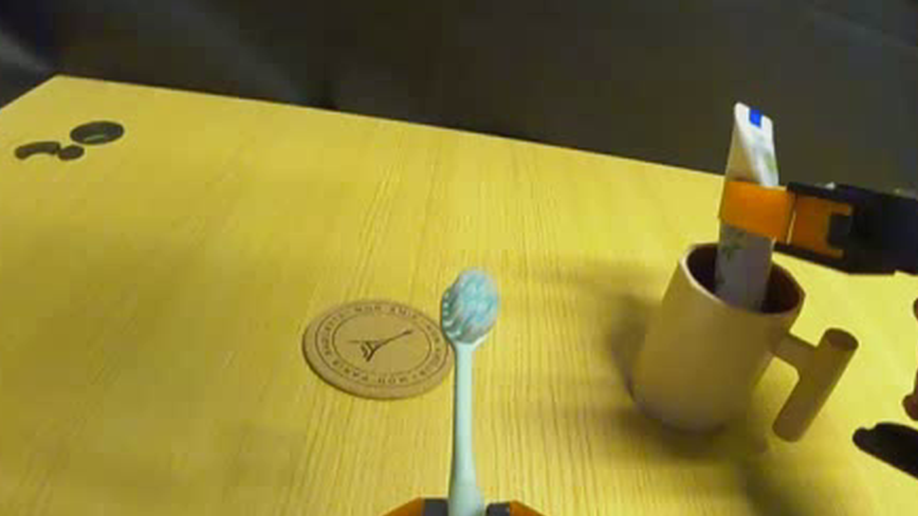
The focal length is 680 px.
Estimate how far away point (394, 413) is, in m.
0.362
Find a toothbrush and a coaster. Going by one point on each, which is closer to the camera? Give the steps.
Toothbrush: pixel (470, 301), depth ≈ 16.7 cm
Coaster: pixel (377, 349), depth ≈ 40.7 cm
Compare the depths: 16.7 < 40.7
Closer to the camera: toothbrush
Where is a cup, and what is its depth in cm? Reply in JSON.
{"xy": [705, 349], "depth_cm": 34.7}
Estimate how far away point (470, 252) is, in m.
0.530
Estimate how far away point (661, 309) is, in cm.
37.6
